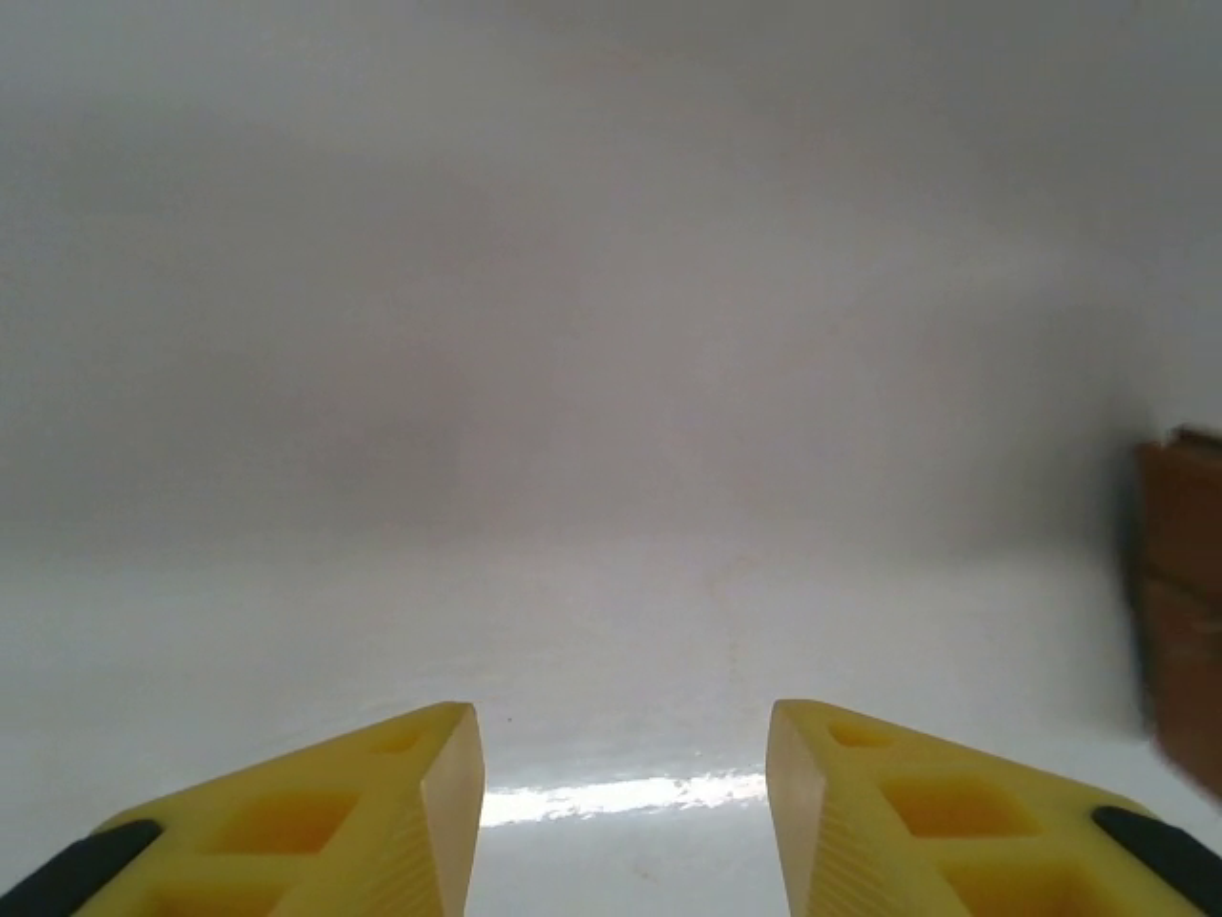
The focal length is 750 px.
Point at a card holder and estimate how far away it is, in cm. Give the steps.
Pixel: (1184, 602)
Edge pixels: (1179, 428), (1179, 765)
Size in the image = 765 − 428 = 337 px
Physical size ≈ 10.0 cm
Distance from the camera = focal length × physical size ÷ size in the image = 750 × 10.0 ÷ 337 = 22.3 cm
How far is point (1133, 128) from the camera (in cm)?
24.2
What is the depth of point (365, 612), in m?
0.174
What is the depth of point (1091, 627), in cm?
23.3
